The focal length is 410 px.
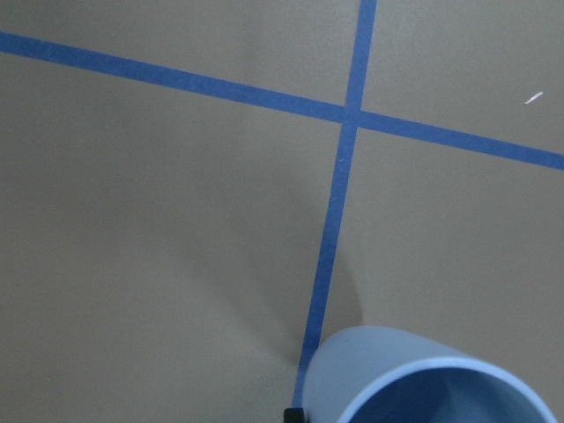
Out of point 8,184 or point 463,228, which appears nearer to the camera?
point 8,184

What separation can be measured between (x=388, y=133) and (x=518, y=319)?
0.502ft

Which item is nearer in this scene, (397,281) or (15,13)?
(15,13)

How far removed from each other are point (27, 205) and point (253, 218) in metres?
0.12

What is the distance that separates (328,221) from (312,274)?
3.3 cm

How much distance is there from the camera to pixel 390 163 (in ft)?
0.81

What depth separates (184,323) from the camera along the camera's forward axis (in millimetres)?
229

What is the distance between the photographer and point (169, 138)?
22.0 centimetres

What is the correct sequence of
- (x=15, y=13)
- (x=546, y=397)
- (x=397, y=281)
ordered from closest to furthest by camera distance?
(x=15, y=13) → (x=397, y=281) → (x=546, y=397)

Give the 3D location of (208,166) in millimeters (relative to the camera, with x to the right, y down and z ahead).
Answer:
(-41, -26, 225)

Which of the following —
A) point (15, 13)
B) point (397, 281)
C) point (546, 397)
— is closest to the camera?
point (15, 13)

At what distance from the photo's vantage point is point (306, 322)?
24.3cm

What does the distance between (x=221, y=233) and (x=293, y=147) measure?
0.06 metres

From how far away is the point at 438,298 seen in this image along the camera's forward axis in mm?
259

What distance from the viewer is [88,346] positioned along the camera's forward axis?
0.22 metres

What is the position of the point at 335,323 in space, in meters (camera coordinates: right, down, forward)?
(0.032, 0.066, 0.245)

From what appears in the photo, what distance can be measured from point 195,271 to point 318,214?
0.08m

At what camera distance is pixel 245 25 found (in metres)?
0.22

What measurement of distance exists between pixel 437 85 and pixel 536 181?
0.304 ft

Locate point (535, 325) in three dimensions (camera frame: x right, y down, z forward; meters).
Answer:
(0.170, 0.075, 0.274)

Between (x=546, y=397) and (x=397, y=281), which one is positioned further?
(x=546, y=397)

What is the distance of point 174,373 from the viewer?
23.0cm

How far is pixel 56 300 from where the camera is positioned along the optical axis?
215mm
